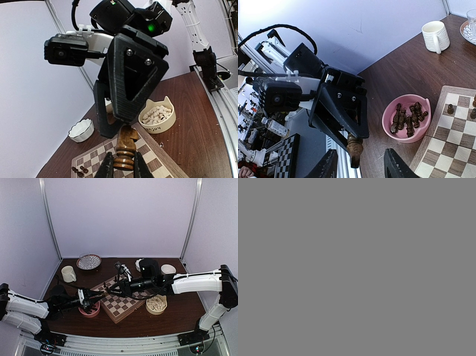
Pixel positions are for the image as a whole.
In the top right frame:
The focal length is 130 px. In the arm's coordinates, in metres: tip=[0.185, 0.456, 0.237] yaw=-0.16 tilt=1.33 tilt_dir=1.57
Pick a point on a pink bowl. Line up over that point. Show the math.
Pink bowl: pixel (412, 137)
Going straight down, the gripper lands at: (416, 176)
Gap right in the picture ≈ 0.019 m, ignoring height (the point only appears left of the landing spot because of the viewpoint)
Gap up in the picture ≈ 0.079 m
Picture right, in the arm's axes = (cos(yaw), sin(yaw)) = (cos(-0.16), sin(-0.16)) = (0.987, -0.159)
Picture up, in the arm's axes = (-sin(yaw), cos(yaw)) = (0.159, 0.987)
Move = gap right × picture right + gap up × picture up = 0.019 × (0.987, -0.159) + 0.079 × (0.159, 0.987) = (0.031, 0.075) m
Goal = tip + move = (0.185, 0.456) + (0.031, 0.075) = (0.216, 0.531) m
Length of the move = √(0.031² + 0.075²) = 0.081 m
Lined up before moving (within 0.02 m)? 0.081 ≥ 0.02, so no
